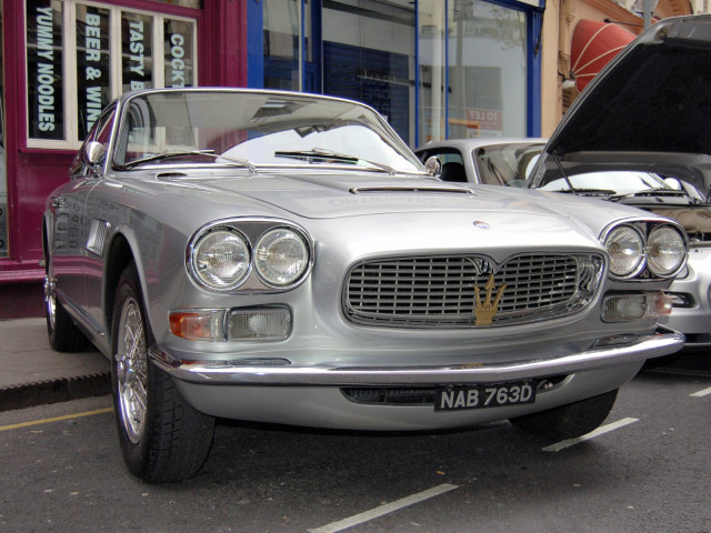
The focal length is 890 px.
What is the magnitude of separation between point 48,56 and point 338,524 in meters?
6.50

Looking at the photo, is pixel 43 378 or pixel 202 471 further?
pixel 43 378

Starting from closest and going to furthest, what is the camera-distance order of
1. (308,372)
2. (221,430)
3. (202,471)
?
(308,372), (202,471), (221,430)

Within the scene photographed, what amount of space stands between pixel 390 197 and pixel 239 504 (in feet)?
4.37

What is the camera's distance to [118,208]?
3863 millimetres

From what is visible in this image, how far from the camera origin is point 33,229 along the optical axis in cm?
813

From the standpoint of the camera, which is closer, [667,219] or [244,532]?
[244,532]

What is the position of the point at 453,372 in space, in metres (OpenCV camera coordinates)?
(0.33, 0.36, 3.01)

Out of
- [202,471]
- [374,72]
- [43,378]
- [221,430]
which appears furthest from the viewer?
[374,72]

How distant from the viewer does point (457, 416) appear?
318cm

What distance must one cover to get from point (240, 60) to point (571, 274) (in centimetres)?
705

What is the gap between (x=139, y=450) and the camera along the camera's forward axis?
11.2ft

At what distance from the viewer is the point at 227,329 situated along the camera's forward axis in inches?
117

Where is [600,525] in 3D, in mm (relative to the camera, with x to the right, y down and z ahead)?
(853, 903, 3111)

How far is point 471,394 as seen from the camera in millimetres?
3168

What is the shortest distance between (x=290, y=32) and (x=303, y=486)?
28.4ft

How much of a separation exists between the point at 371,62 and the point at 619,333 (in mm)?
9529

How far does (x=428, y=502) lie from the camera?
10.9ft

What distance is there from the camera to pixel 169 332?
120 inches

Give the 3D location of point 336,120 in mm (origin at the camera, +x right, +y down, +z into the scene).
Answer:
(-107, -805, 4922)

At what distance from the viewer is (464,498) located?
3387mm

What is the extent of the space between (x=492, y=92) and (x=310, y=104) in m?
10.7

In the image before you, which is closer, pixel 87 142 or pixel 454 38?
pixel 87 142
